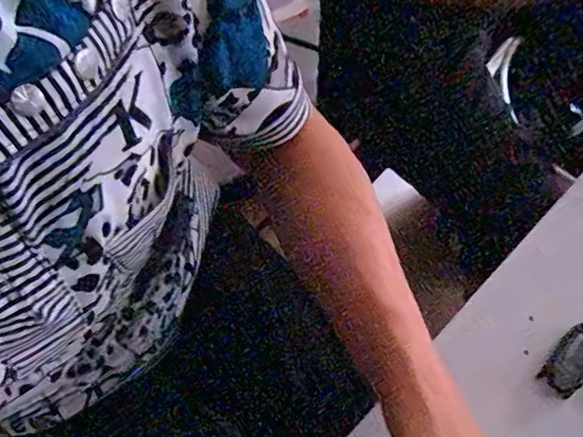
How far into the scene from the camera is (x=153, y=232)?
289 millimetres

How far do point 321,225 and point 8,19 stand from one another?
18.4cm

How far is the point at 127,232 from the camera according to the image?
267mm

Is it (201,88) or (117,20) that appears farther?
(201,88)

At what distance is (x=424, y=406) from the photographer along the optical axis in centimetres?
23.6

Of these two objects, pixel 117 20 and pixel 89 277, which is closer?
pixel 117 20

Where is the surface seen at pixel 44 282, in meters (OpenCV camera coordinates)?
(-0.117, 0.031, 0.247)

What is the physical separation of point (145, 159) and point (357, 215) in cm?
12.4

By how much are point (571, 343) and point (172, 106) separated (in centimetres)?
27.7

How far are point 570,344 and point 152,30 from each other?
0.983 ft

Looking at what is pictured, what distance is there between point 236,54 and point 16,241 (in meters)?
0.143

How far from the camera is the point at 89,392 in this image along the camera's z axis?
15.53 inches

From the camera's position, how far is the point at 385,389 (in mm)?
257

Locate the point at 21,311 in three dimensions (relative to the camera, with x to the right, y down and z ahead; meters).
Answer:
(-0.126, 0.044, 0.242)

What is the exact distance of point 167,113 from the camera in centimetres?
27.8

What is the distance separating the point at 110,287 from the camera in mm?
286

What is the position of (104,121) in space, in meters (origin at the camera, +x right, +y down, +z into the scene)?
(-0.082, -0.042, 0.237)

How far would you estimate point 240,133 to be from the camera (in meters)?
0.325

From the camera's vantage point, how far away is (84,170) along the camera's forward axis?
0.237 metres

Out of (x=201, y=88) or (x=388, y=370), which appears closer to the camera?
(x=388, y=370)

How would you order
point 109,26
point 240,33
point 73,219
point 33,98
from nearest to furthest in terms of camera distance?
point 33,98
point 109,26
point 73,219
point 240,33

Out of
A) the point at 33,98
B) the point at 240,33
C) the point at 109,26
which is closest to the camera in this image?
the point at 33,98

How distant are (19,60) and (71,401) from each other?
0.287 meters
